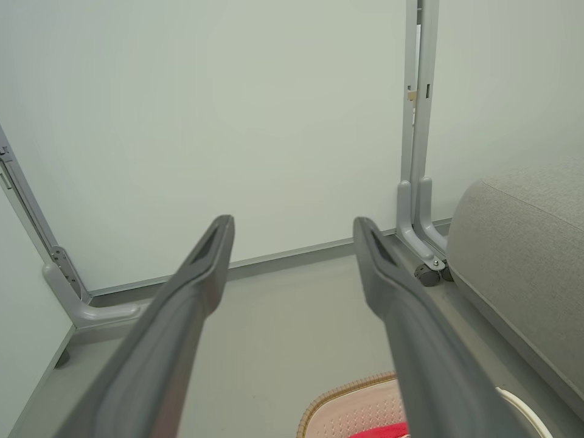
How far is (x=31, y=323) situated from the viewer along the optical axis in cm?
58.8

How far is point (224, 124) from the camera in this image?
0.710m

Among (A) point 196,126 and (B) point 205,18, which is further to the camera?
(A) point 196,126

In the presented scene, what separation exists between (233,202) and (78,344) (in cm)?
55.9

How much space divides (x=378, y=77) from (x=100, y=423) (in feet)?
2.723

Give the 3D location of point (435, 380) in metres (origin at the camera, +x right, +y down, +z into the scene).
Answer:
(0.028, 0.031, 0.058)

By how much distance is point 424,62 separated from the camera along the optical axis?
743 millimetres

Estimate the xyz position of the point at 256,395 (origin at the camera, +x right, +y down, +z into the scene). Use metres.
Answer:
(-0.072, 0.360, 0.611)

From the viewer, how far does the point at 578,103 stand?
878mm

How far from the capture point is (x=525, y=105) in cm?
84.7

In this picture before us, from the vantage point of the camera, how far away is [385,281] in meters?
0.082

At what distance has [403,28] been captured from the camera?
70.0 cm

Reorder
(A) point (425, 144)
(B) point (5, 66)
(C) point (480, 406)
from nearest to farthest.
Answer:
(C) point (480, 406) < (B) point (5, 66) < (A) point (425, 144)

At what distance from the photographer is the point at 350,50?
2.284ft

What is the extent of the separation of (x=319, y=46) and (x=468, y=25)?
38.7cm

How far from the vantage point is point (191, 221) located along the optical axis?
80.2cm

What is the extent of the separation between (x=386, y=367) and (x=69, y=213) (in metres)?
0.828

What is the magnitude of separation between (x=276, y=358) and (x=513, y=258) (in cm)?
51.3

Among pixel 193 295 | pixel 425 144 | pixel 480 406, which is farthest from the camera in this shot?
pixel 425 144

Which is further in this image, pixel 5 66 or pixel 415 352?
pixel 5 66

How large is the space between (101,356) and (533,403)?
93.2 cm

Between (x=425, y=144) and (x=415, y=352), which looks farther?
(x=425, y=144)

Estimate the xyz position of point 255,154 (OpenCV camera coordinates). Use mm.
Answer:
(-93, -165, 758)
